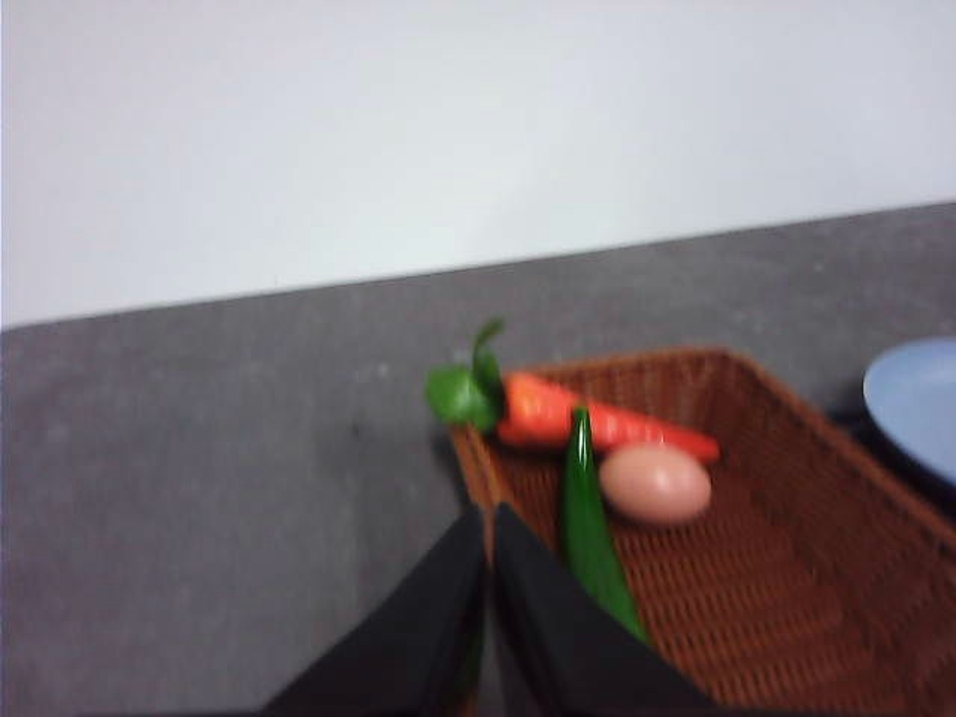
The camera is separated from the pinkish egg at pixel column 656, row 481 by 35 centimeters.
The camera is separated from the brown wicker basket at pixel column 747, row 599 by 33 centimeters.
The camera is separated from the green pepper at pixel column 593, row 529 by 34 centimeters.
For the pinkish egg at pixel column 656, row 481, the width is 6 centimeters.
